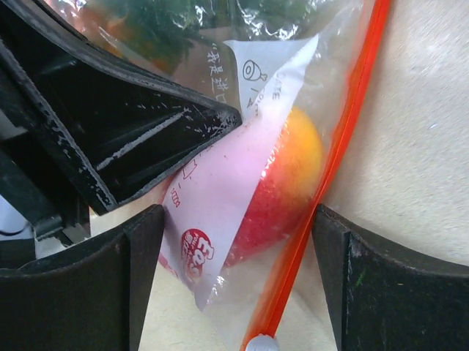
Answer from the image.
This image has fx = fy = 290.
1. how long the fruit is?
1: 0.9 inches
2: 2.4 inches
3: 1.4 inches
2
